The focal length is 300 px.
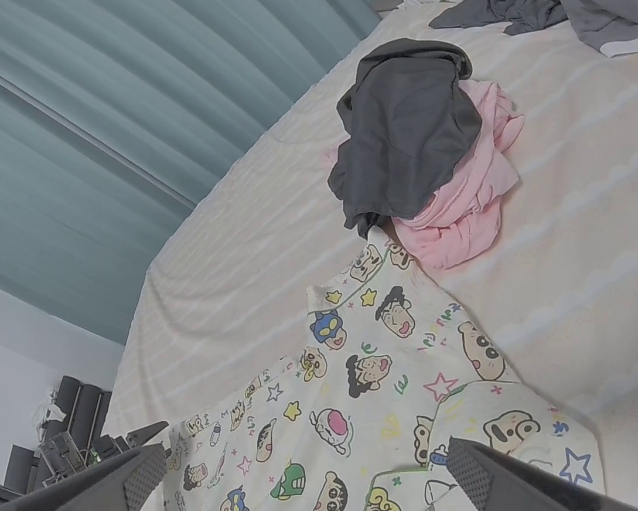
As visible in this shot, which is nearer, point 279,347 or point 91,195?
point 279,347

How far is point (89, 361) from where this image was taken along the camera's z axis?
193.4 cm

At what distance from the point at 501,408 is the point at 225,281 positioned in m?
0.605

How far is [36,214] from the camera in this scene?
1390 millimetres

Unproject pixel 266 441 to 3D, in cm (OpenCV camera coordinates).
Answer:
(-6.3, 22.5, 32.1)

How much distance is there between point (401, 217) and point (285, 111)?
1.280 m

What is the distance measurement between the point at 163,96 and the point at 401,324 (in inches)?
57.90

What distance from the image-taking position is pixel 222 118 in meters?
1.351

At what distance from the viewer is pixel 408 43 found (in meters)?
0.364

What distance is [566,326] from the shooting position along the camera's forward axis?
196mm

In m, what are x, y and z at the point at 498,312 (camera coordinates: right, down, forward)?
(0.158, 0.046, 0.241)

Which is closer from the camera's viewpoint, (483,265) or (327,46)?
(483,265)

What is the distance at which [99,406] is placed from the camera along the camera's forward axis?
180.8 cm

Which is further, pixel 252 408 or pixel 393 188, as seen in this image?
pixel 252 408

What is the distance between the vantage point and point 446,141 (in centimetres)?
28.5

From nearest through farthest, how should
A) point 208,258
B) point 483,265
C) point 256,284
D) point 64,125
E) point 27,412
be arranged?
point 483,265 → point 256,284 → point 208,258 → point 64,125 → point 27,412

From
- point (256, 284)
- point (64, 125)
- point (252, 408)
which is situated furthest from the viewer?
point (64, 125)

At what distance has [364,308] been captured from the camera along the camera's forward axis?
0.344 m

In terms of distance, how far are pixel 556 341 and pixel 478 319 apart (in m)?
0.070

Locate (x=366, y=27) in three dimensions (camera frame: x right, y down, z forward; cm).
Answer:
(22.4, -103.3, 121.1)

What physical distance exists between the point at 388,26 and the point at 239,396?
1083 millimetres

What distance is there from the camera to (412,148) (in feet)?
1.036

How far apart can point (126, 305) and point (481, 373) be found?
237.5 centimetres
